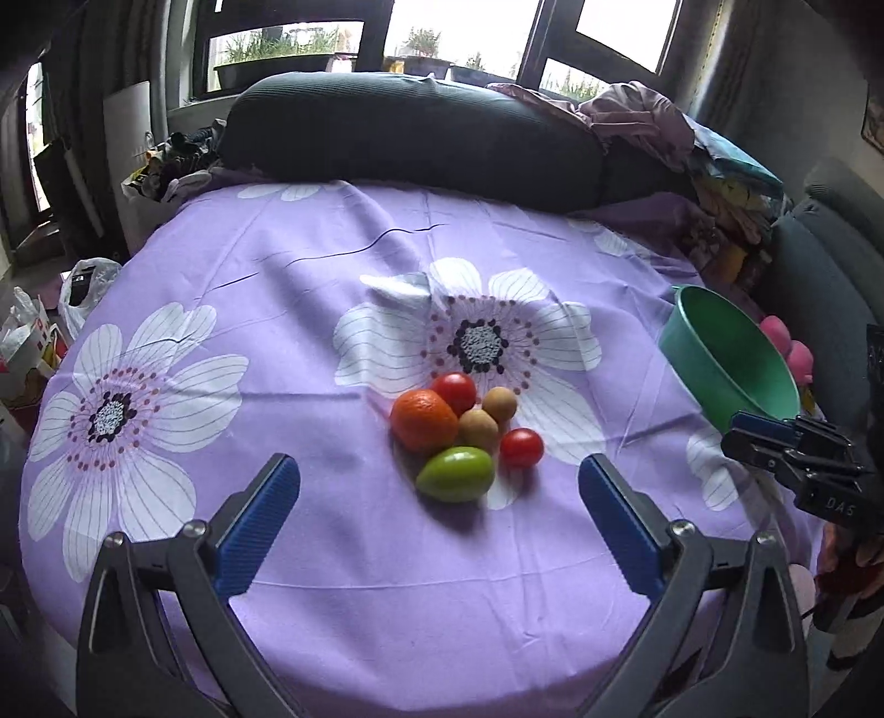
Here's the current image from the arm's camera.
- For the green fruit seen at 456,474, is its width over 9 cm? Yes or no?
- No
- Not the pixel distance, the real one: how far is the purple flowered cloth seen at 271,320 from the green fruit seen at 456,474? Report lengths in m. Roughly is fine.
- 0.20 m
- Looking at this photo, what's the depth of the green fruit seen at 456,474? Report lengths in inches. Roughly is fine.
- 7 in
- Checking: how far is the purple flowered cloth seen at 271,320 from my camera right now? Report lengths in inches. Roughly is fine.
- 10 in
